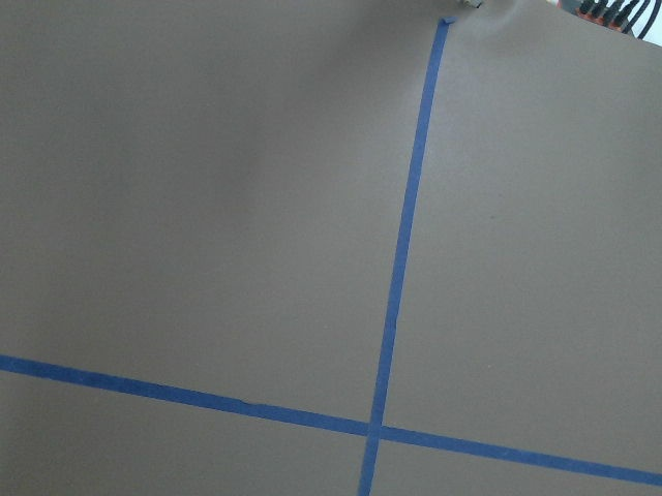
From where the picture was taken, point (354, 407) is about 0.36 metres away.
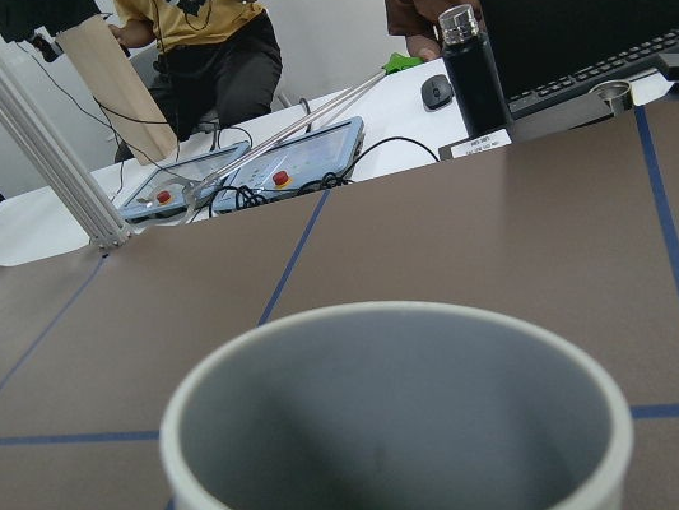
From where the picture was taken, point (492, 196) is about 0.65 metres away.
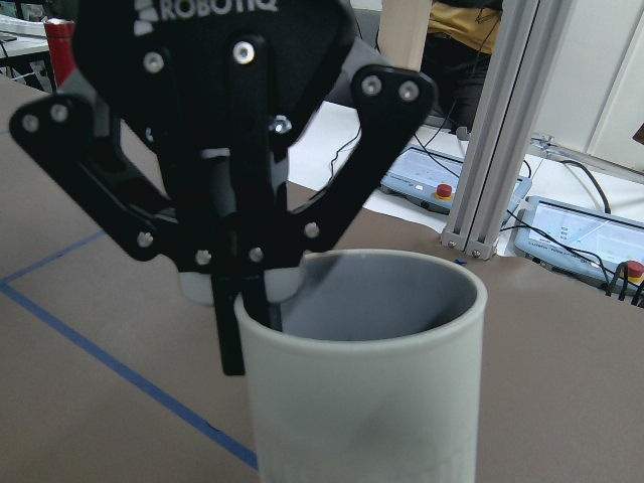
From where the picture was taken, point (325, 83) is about 0.13 metres away.
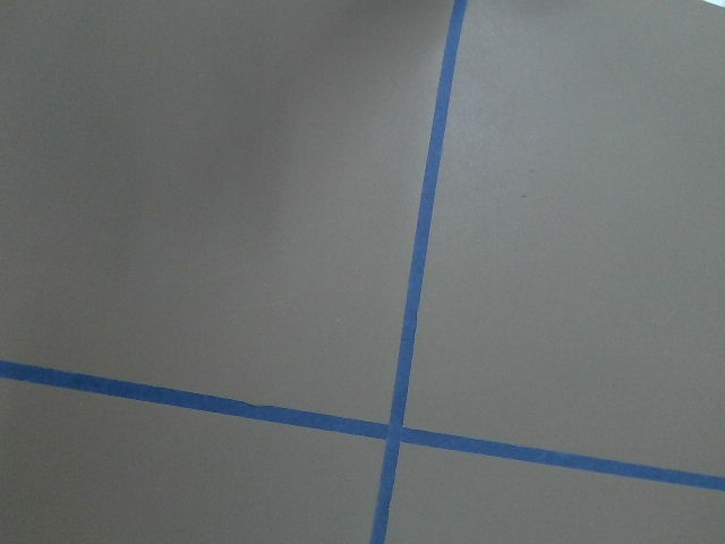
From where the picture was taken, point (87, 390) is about 0.32 metres away.
